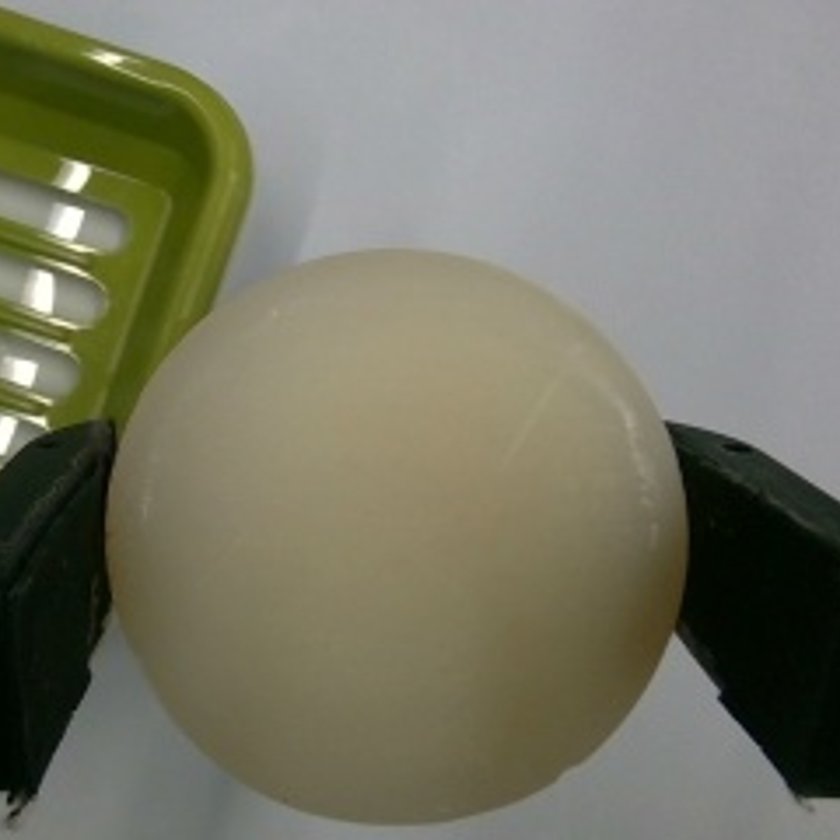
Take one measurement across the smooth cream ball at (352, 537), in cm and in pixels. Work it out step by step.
Physical span ≈ 6.1 cm
Edges: (110, 537), (684, 537)
Span in pixels = 684 − 110 = 574 px
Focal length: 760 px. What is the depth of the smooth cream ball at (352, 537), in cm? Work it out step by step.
Depth = focal length × physical span / span in pixels = 760 × 6.1 / 574 = 8.1 cm
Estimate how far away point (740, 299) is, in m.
0.188
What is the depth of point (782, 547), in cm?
7.4
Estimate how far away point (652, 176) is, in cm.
18.8
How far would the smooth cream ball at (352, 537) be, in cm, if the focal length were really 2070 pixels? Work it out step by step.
Depth = focal length × physical span / span in pixels = 2070 × 6.1 / 574 = 22.0 cm
